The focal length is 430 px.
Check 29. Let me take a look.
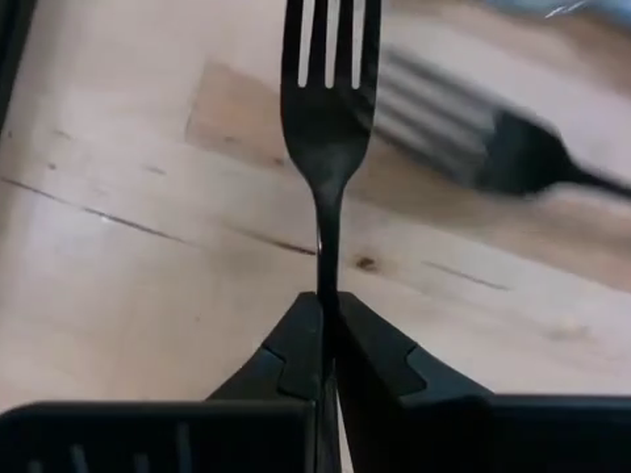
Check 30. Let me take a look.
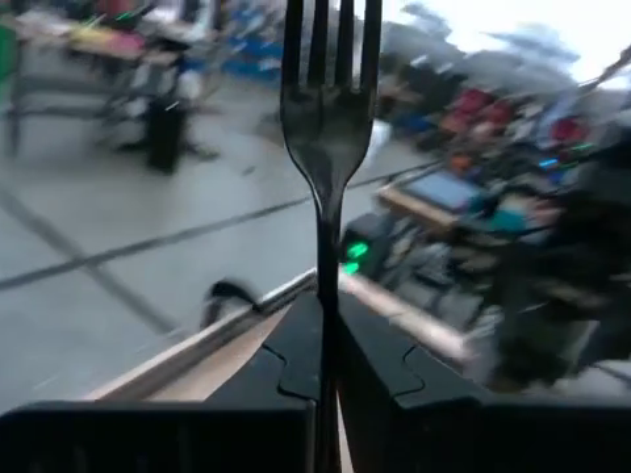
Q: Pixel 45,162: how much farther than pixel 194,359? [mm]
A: 2452 mm
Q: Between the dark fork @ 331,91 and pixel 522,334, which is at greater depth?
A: Pixel 522,334
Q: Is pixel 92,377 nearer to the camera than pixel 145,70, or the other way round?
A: Pixel 92,377
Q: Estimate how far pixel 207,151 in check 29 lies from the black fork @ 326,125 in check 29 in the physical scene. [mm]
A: 36 mm
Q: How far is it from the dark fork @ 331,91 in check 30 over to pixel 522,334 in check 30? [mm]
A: 633 mm
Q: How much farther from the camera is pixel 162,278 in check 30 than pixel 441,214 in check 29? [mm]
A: 2086 mm
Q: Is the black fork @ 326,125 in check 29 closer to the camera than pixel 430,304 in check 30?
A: Yes
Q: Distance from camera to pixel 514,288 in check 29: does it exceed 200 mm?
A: No
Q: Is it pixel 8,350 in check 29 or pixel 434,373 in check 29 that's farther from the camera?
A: Pixel 8,350 in check 29
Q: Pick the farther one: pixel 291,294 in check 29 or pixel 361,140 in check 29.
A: Pixel 291,294 in check 29
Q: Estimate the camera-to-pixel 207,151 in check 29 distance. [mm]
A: 116 mm
